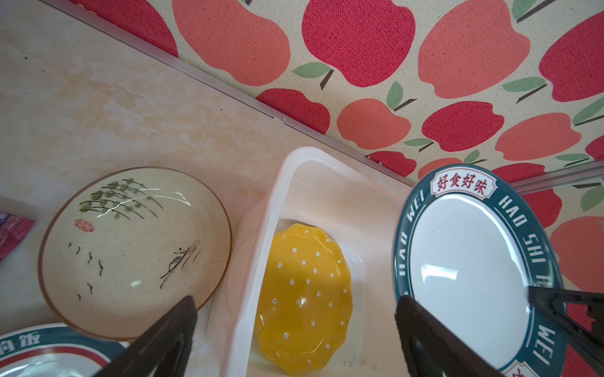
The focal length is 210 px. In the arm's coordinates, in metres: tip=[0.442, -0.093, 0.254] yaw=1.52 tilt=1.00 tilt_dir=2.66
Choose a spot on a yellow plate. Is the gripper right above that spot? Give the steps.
Yellow plate: pixel (305, 303)
Going straight down, the gripper lands at: (248, 296)
Error right in the image ≈ 0.138 m
Error up in the image ≈ -0.019 m
Image right, in the arm's axes = (cos(yaw), sin(yaw)) = (cos(1.52), sin(1.52)) = (0.051, 0.999)
Image up, in the arm's axes = (-sin(yaw), cos(yaw)) = (-0.999, 0.051)
Move = error right × image right + error up × image up = 0.138 × (0.051, 0.999) + (-0.019) × (-0.999, 0.051) = (0.026, 0.137) m
New position = tip + move = (0.442, -0.093) + (0.026, 0.137) = (0.468, 0.044) m
Length of the move = √(0.026² + 0.137²) = 0.139 m
Lined up (within 0.02 m)? 0.139 ≥ 0.02, so no
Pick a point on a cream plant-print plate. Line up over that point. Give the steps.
Cream plant-print plate: pixel (137, 241)
Going straight down, the gripper lands at: (248, 296)
Error right in the image ≈ -0.080 m
Error up in the image ≈ 0.050 m
Image right, in the arm's axes = (cos(yaw), sin(yaw)) = (cos(1.52), sin(1.52)) = (0.051, 0.999)
Image up, in the arm's axes = (-sin(yaw), cos(yaw)) = (-0.999, 0.051)
Move = error right × image right + error up × image up = -0.080 × (0.051, 0.999) + 0.050 × (-0.999, 0.051) = (-0.054, -0.077) m
New position = tip + move = (0.442, -0.093) + (-0.054, -0.077) = (0.388, -0.170) m
Length of the move = √((-0.054)² + (-0.077)²) = 0.094 m
Lined up before moving (within 0.02 m)? 0.094 ≥ 0.02, so no
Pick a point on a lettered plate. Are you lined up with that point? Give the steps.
Lettered plate: pixel (472, 248)
Going straight down, the gripper lands at: (248, 296)
Error right in the image ≈ 0.197 m
Error up in the image ≈ 0.036 m
Image right, in the arm's axes = (cos(yaw), sin(yaw)) = (cos(1.52), sin(1.52)) = (0.051, 0.999)
Image up, in the arm's axes = (-sin(yaw), cos(yaw)) = (-0.999, 0.051)
Move = error right × image right + error up × image up = 0.197 × (0.051, 0.999) + 0.036 × (-0.999, 0.051) = (-0.026, 0.199) m
New position = tip + move = (0.442, -0.093) + (-0.026, 0.199) = (0.416, 0.106) m
Length of the move = √((-0.026)² + 0.199²) = 0.201 m
Lined up (within 0.02 m)? 0.201 ≥ 0.02, so no
